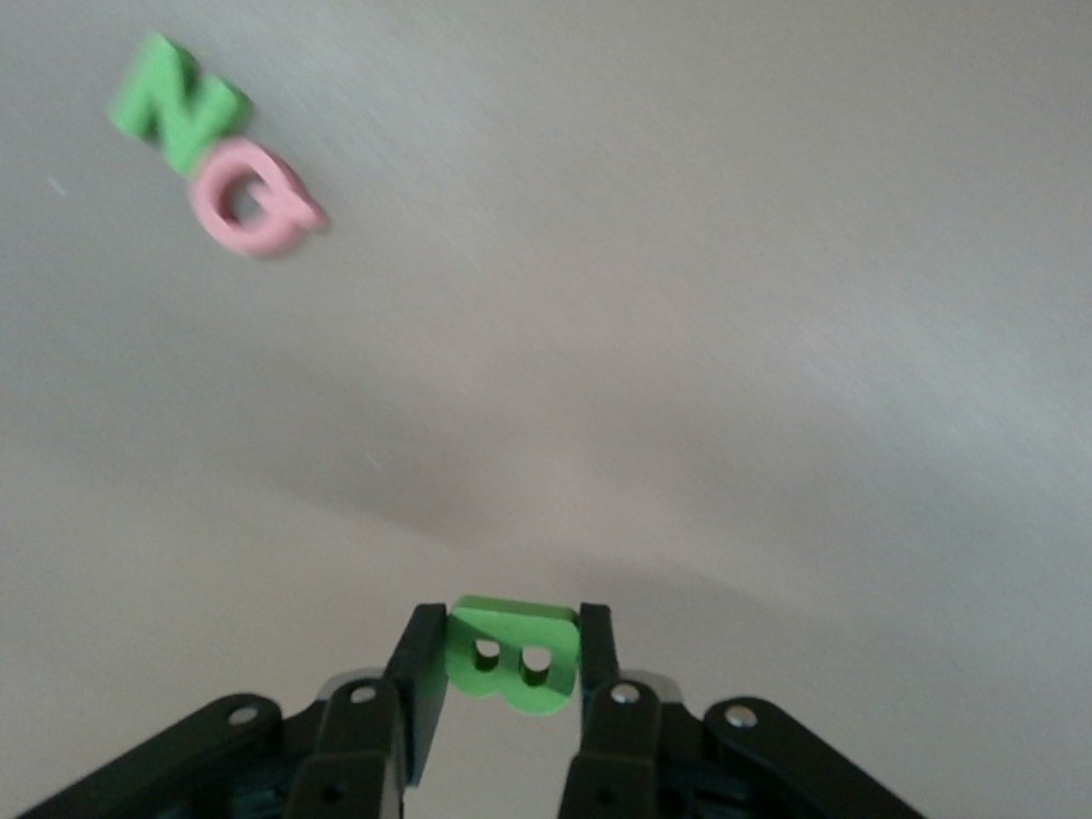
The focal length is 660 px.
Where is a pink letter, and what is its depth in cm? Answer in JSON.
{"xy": [236, 161], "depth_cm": 20.3}
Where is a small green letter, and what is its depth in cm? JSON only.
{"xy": [164, 103], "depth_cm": 20.1}
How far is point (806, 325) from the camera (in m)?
0.208
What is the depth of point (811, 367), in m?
0.211
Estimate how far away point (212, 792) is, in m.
0.098
